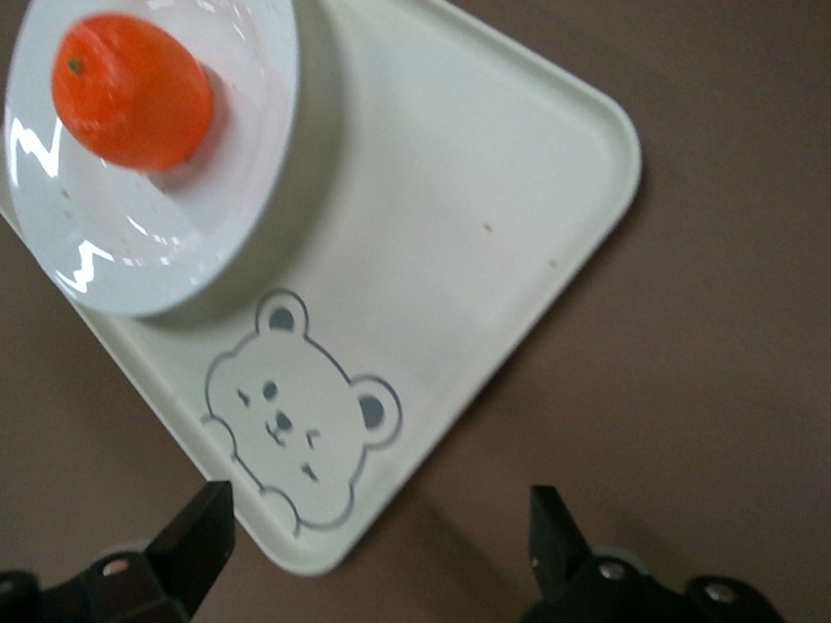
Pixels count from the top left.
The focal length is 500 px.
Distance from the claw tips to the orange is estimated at 22.1 cm.
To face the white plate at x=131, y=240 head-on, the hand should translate 15.9 cm to the left and 8.7 cm up.
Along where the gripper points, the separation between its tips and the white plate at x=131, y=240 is 14.6 cm.
